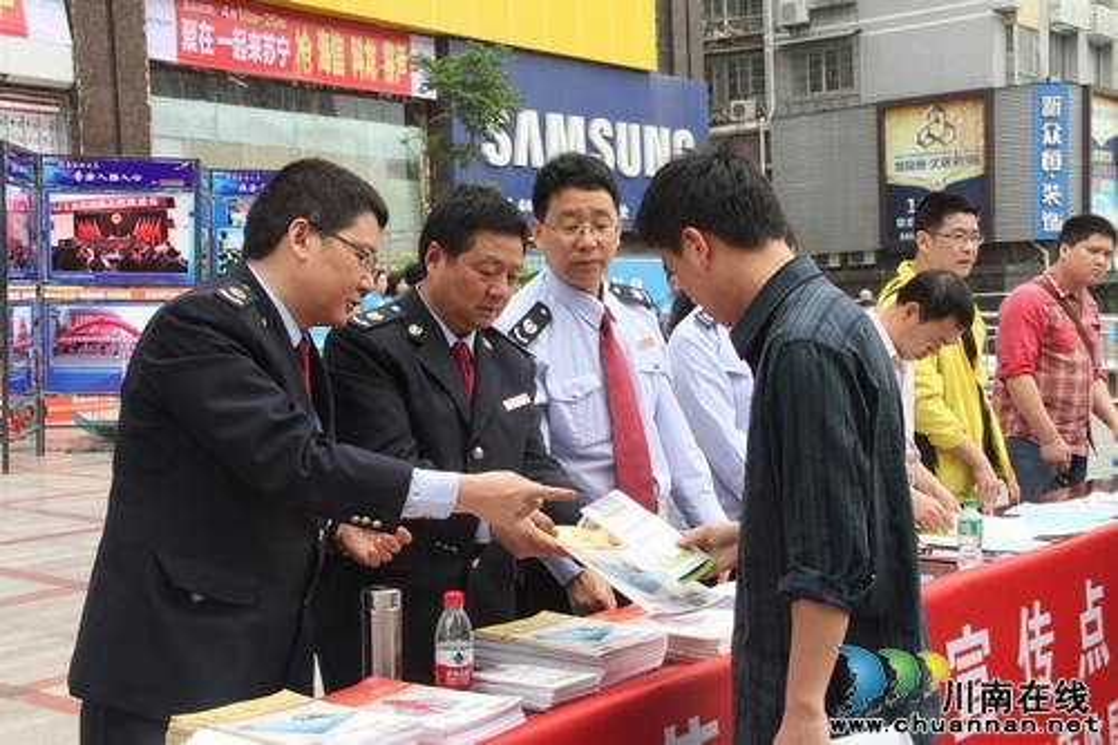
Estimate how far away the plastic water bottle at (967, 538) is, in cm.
292.6
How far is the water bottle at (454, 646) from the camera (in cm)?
200.4
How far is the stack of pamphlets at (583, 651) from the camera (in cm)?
212.1
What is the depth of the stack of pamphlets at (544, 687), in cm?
199.0
